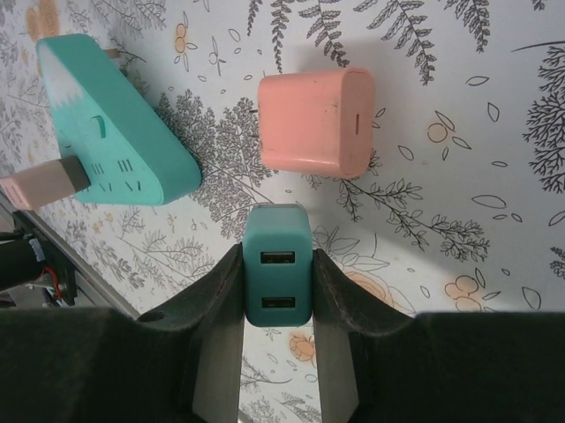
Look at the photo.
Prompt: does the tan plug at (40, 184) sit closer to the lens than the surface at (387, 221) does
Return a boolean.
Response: false

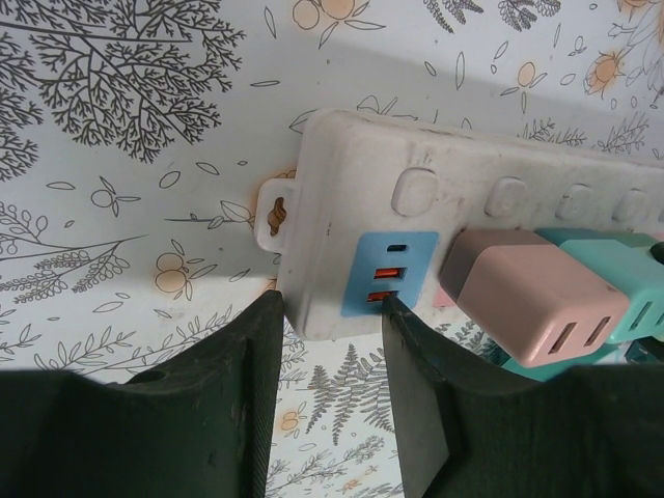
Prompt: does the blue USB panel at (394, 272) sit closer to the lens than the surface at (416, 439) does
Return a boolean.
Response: false

